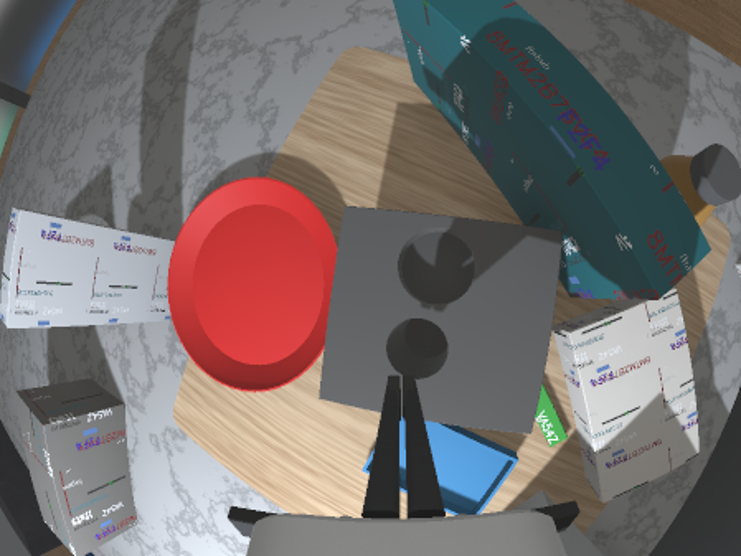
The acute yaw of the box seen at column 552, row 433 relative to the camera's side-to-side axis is 62 degrees.
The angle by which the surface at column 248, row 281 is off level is 0 degrees.
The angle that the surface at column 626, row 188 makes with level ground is 0 degrees.
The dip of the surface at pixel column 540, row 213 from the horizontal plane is 90 degrees.
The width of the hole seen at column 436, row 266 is 4.6 centimetres.
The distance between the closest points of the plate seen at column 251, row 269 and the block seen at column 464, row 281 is 1.1 centimetres.
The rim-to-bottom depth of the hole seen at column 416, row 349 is 7.1 centimetres.
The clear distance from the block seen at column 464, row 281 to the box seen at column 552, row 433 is 0.5 centimetres.
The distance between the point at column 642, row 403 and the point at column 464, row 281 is 16.1 centimetres.
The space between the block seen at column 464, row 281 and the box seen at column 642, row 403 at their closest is 1.9 centimetres.
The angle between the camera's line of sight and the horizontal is 75 degrees.
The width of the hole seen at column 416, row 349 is 3.6 centimetres.
